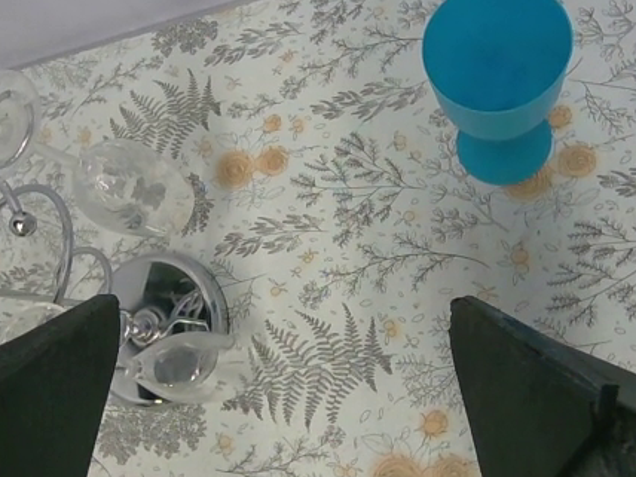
Compute the depth of point column 393, row 352 in camera coordinates. Use millimetres. Tell me briefly.
Answer:
Around 483 mm.
depth of point column 476, row 268
Use millimetres. Tell me briefly.
Answer:
Roughly 477 mm from the viewpoint.
depth check: point column 185, row 57 vs point column 433, row 211, which is farther
Tell me briefly.
Answer:
Point column 185, row 57, I'd say.
Camera-to-point column 535, row 235 range? Use millimetres. Tell me briefly.
Answer:
Estimated at 468 mm.
Is point column 110, row 263 or point column 27, row 63 the nearer one? Tell me briefly.
Answer:
Point column 110, row 263, by the look of it.
